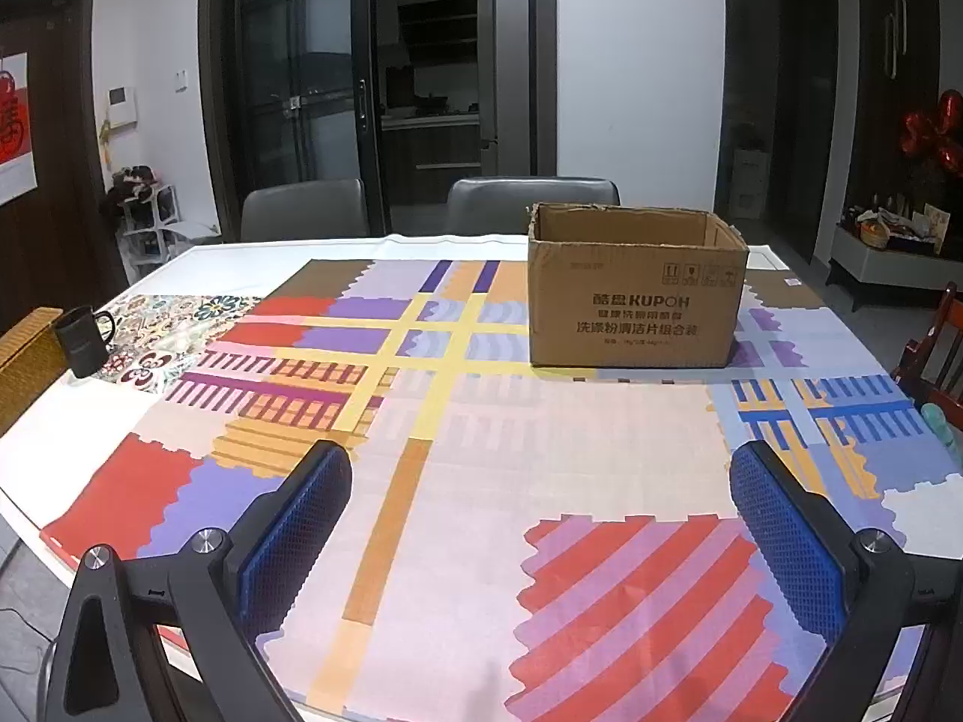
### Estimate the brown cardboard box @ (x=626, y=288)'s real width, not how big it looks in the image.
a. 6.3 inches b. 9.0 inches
b

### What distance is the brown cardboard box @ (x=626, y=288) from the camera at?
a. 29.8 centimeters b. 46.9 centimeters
b

